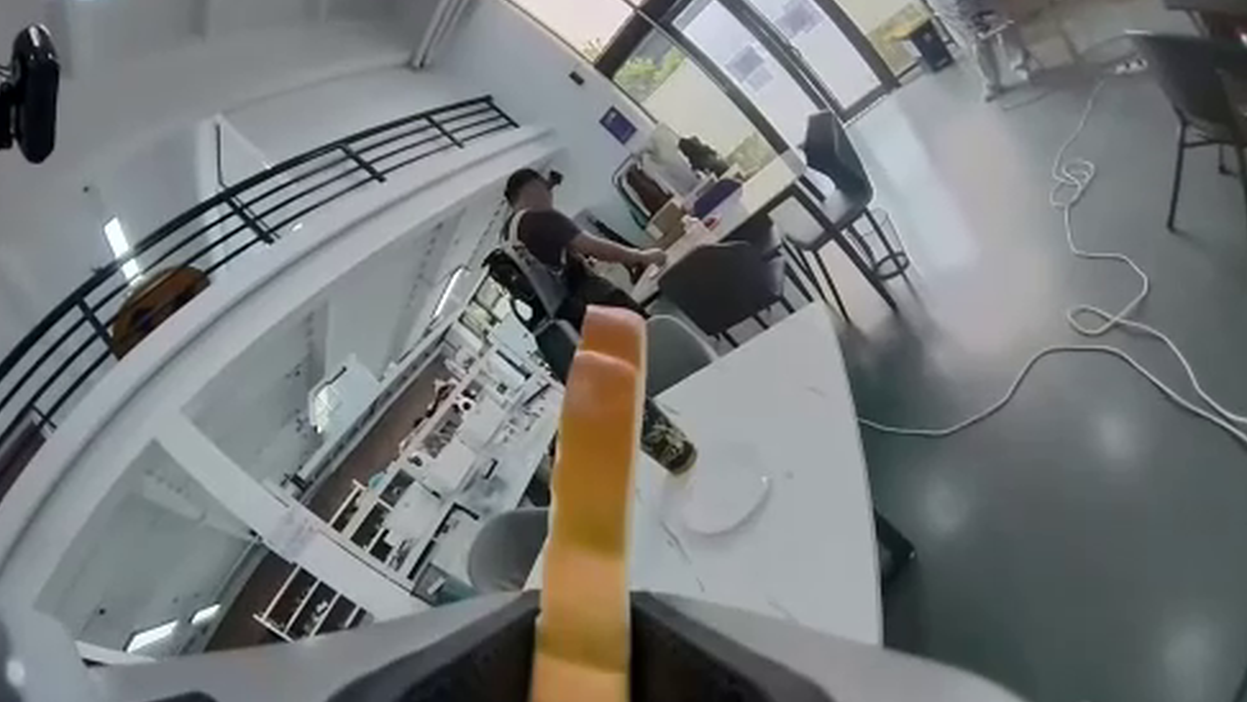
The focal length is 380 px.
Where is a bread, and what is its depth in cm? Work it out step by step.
Location: (585, 518)
Endpoints: (549, 526), (631, 530)
Size in the image = √((631 - 549)² + (530 - 526)²) = 82 px
Actual size ≈ 2.2 cm
Depth = focal length · actual size / size in the image = 380 · 2.2 / 82 = 10.2 cm
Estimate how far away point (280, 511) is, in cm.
183.0
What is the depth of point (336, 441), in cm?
237.4
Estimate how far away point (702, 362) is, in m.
1.209
